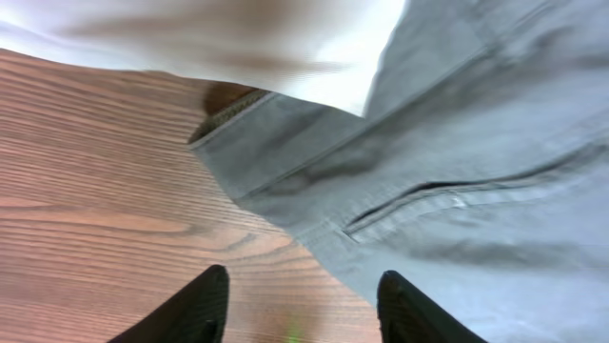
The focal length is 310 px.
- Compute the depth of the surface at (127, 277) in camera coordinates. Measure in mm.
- Approx. 245 mm.
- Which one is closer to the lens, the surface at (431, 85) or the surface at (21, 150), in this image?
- The surface at (431, 85).
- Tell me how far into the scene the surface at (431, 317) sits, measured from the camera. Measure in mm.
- Approx. 63 mm.
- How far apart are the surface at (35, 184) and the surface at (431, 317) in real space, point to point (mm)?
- Approx. 240 mm.
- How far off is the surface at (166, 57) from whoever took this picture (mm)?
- Approx. 103 mm.
